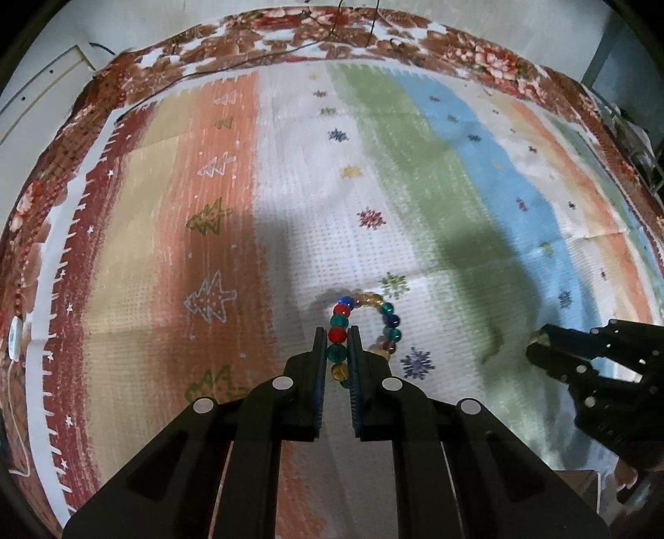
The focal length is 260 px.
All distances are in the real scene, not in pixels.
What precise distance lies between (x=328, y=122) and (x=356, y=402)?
28.5 centimetres

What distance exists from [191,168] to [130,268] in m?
0.118

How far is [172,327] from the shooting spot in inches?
5.92

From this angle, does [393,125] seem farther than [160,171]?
Yes

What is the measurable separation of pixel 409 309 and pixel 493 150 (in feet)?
0.904

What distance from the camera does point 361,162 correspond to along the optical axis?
0.760ft

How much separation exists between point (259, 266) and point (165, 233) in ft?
0.316

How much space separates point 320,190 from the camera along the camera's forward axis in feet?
0.693

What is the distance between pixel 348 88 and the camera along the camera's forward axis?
0.303 meters

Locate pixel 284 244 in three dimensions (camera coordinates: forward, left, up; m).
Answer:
(0.185, 0.039, 0.022)

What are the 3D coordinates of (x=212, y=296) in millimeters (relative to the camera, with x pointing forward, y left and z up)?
(164, 87, -16)

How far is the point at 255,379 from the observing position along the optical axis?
5.64 inches

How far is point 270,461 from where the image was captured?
44 millimetres

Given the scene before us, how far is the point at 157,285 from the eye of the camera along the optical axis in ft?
0.532

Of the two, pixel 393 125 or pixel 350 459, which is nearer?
pixel 350 459

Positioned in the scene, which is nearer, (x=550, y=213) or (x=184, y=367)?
(x=184, y=367)

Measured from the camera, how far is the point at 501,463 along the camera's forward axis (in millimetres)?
41

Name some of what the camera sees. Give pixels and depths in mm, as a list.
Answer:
- striped cloth (290,187): 210 mm
